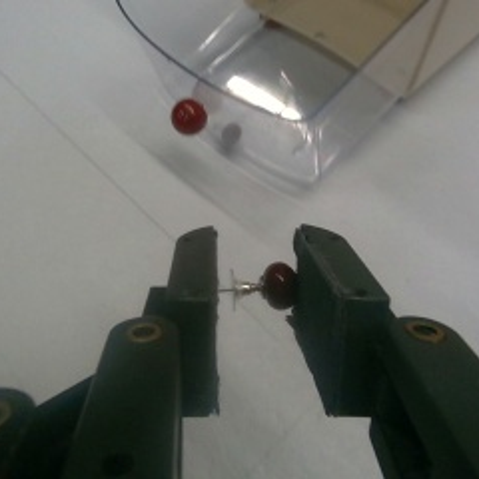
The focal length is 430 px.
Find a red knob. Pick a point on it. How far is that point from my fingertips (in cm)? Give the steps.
Where the fingertips would meet: at (252, 272), depth ≈ 11.2 cm
Red knob: at (188, 116), depth ≈ 19.9 cm
Ahead = object depth − fingertip depth = 19.9 − 11.2 = 8.7 cm
Right of the fingertips ≈ -2.2 cm
Down from the fingertips ≈ -6.5 cm
Distance = √(ahead² + right² + down²) = √(8.7² + (-2.2)² + (-6.5)²) = 11.1 cm
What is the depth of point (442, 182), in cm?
21.4
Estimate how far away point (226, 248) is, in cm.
20.6
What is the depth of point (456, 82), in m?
0.243
